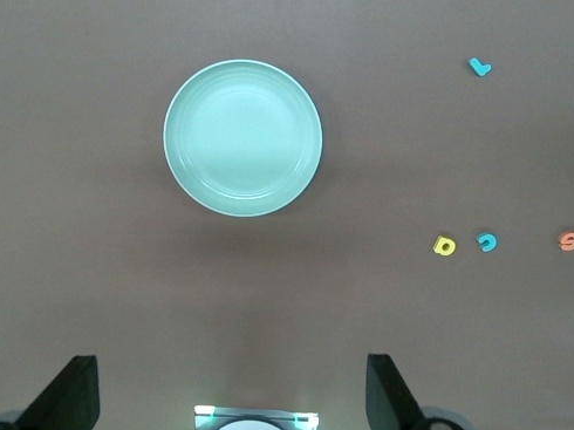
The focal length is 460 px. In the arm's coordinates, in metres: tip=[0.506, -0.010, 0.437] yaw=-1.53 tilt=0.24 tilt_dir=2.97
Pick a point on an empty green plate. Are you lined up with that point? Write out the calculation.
Empty green plate: at (244, 136)
Where the gripper would land: (271, 133)
Error right in the picture ≈ -0.035 m
Error up in the picture ≈ -0.004 m
Picture right, in the arm's axes = (cos(yaw), sin(yaw)) = (cos(-1.53), sin(-1.53)) = (0.041, -0.999)
Picture up, in the arm's axes = (-sin(yaw), cos(yaw)) = (0.999, 0.041)
Move = error right * picture right + error up * picture up = -0.035 * (0.041, -0.999) + (-0.004) * (0.999, 0.041) = (-0.005, 0.035) m
New position = tip + move = (0.506, -0.010) + (-0.005, 0.035) = (0.501, 0.025) m
Distance to move = sqrt((-0.005)^2 + 0.035^2) = 0.035 m
Lined up (within 0.02 m)? 0.035 >= 0.02, so no
